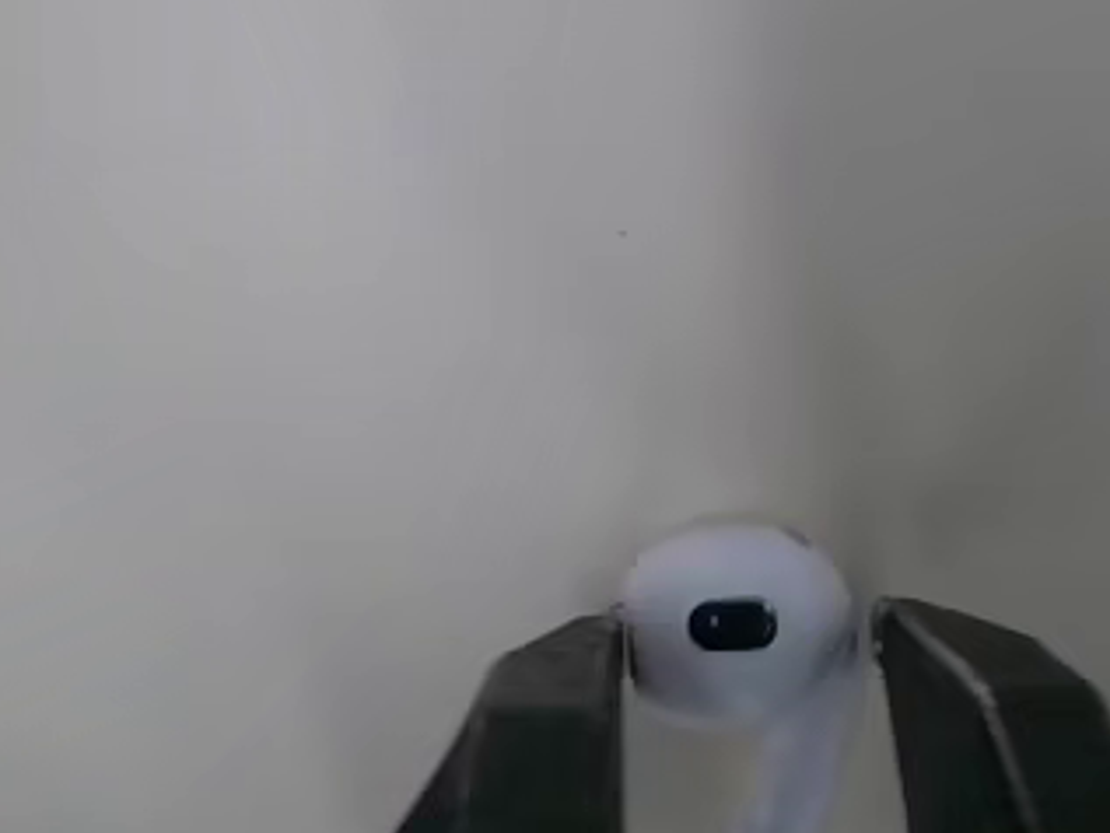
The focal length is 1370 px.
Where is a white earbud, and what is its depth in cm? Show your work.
Location: (744, 624)
Edges: (690, 529), (825, 809)
Size in pixels = √((825 - 690)² + (809 - 529)²) = 311 px
True size ≈ 2.5 cm
Depth = focal length · true size / size in pixels = 1370 · 2.5 / 311 = 11.0 cm
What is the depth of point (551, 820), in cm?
7.1
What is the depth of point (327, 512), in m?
0.10
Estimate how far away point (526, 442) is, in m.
0.10
